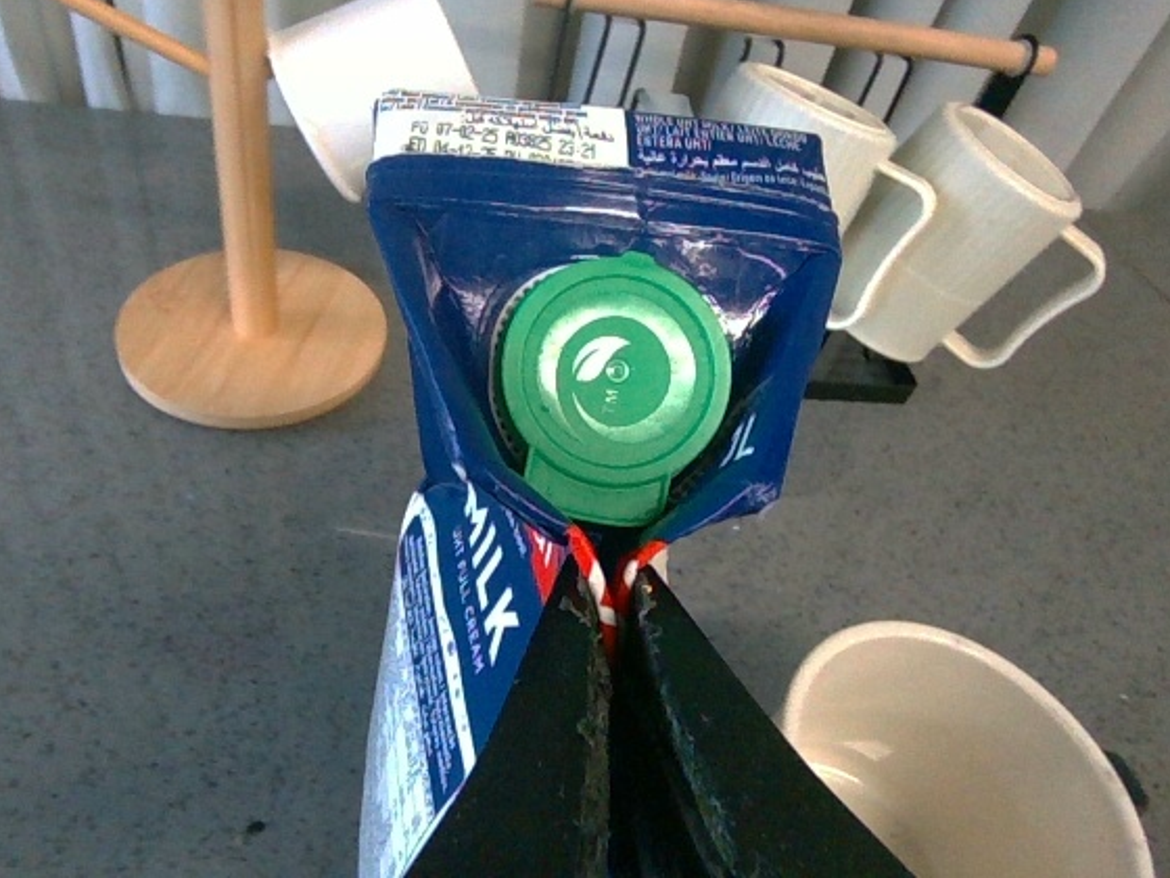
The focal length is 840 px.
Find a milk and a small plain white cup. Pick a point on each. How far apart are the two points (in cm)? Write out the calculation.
Milk: pixel (475, 628), depth ≈ 10.5 cm
Small plain white cup: pixel (370, 72), depth ≈ 31.2 cm
Difference in the image plane ≈ 15.7 cm
Depth difference = 31.2 - 10.5 = 20.7 cm
Straight-line distance = √(difference in the image plane² + depth difference²) = √(15.7² + 20.7²) = 26.0 cm
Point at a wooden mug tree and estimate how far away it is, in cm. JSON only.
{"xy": [243, 312], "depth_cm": 39.8}
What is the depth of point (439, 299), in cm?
11.5
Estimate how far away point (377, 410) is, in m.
0.40
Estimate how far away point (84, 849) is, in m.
0.24
